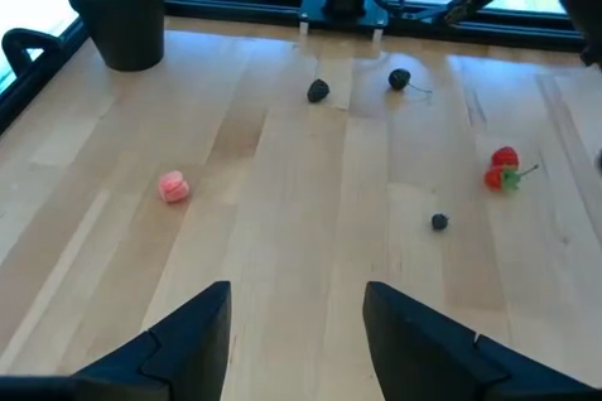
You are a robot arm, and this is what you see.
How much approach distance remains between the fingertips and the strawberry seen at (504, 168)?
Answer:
302 millimeters
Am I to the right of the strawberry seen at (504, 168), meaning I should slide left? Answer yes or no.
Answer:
No
